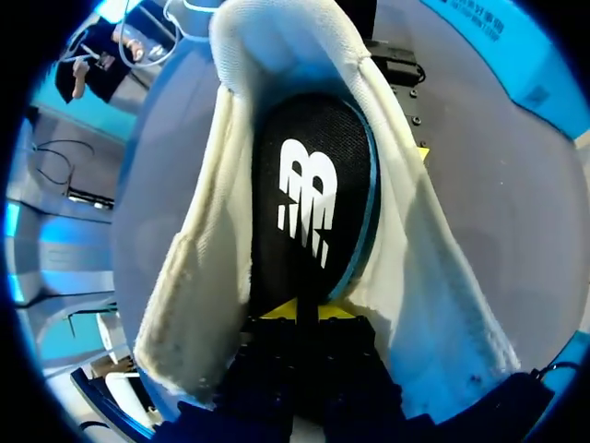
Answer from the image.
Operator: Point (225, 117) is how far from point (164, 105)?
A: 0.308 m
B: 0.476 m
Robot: A
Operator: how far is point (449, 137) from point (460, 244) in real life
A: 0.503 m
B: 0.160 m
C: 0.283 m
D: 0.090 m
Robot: D
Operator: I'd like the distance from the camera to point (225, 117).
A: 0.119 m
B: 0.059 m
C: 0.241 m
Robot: B
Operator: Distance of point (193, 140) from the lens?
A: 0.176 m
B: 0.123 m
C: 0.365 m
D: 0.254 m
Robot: A
